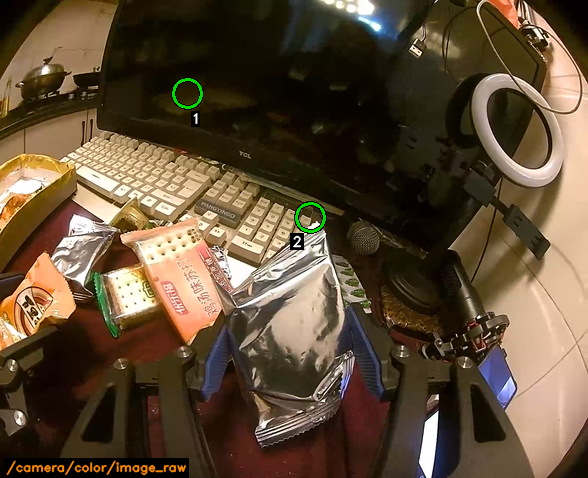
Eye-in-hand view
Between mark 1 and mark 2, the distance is 264 millimeters.
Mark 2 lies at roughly 297 millimeters from the camera.
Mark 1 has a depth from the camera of 251 millimeters.
